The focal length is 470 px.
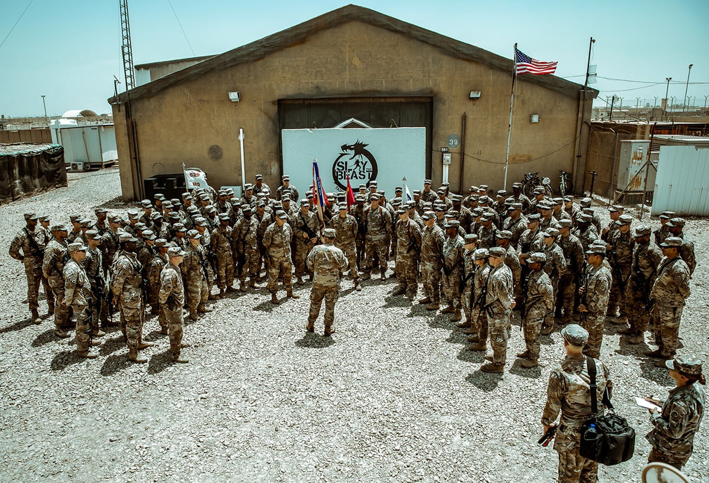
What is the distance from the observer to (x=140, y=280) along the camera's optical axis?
316 inches

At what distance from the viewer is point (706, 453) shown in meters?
5.49

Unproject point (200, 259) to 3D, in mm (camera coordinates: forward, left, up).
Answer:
(9227, 3047, -357)

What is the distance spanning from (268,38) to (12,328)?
13917mm

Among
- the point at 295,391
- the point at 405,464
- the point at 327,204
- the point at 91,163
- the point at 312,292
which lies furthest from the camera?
the point at 91,163

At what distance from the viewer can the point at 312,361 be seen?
777 centimetres

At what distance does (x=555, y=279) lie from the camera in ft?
28.2

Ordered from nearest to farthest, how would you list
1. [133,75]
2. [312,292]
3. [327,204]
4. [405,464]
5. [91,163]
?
[405,464]
[312,292]
[327,204]
[133,75]
[91,163]

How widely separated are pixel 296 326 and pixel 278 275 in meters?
2.38

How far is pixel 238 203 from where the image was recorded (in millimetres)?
11828

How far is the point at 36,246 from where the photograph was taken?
9523 millimetres

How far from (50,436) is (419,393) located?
497 cm

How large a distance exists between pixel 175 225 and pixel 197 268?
4.08ft

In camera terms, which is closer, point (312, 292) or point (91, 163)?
point (312, 292)

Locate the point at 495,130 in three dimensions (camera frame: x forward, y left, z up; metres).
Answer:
(19.25, -5.82, 4.58)

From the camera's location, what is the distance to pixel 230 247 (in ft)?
35.5

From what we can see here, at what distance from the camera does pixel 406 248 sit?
10.4 meters

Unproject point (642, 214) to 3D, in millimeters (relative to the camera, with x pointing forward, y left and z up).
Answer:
(16672, -10302, 962)

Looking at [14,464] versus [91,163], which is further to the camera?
[91,163]

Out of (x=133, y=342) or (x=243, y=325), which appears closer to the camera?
(x=133, y=342)

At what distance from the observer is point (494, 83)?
1888 cm

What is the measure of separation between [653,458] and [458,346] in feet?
11.8

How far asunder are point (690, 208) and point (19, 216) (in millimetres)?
25300
